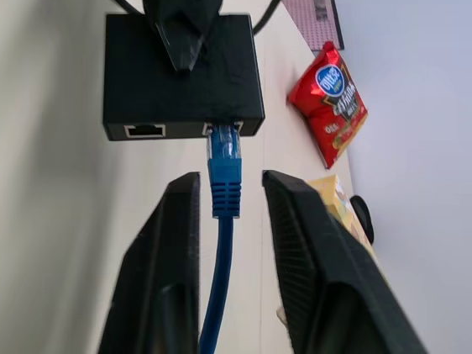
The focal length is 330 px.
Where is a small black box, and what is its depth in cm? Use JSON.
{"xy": [155, 102], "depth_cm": 12.4}
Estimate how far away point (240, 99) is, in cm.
12.6
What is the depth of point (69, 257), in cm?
18.3
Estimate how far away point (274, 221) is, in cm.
8.8
